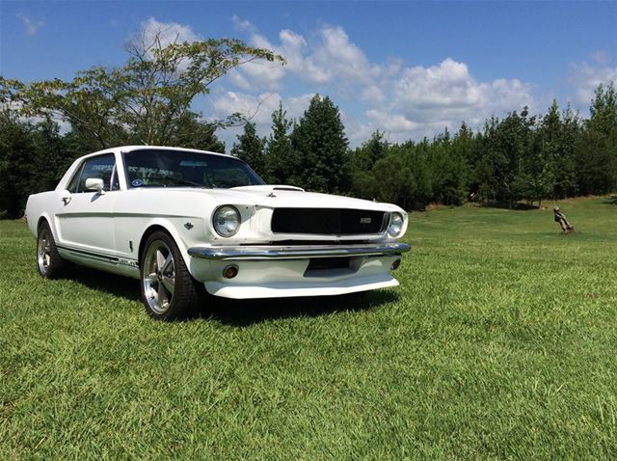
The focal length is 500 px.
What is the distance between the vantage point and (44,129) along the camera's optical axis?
116 ft

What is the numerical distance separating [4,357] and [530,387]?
120 inches

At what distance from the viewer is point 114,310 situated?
13.9 ft

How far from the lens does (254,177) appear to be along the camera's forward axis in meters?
5.44

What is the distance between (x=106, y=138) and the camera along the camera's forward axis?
20.2 meters

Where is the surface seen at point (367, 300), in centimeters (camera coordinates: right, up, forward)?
(57, -67, 476)

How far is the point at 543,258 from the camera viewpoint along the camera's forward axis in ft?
29.7

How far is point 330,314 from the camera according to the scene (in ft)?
13.5

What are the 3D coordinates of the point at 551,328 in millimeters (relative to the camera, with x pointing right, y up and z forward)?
(1816, -730, 3717)

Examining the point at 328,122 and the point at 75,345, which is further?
the point at 328,122

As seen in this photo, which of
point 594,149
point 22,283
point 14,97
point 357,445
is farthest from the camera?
point 594,149

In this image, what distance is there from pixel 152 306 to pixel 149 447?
85.0 inches

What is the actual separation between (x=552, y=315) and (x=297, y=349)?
7.55 ft

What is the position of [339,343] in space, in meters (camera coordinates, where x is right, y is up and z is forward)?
(0.21, -0.75, 3.31)

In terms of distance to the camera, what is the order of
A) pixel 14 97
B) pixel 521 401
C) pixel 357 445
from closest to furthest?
pixel 357 445, pixel 521 401, pixel 14 97

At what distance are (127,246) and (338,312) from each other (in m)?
1.94

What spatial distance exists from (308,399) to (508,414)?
0.93 metres

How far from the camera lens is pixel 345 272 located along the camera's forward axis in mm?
4137

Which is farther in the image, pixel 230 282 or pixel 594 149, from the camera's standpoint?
pixel 594 149

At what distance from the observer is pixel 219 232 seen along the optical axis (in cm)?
353

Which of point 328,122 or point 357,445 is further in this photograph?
point 328,122

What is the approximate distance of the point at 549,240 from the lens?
1644cm

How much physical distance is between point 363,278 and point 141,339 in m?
1.87
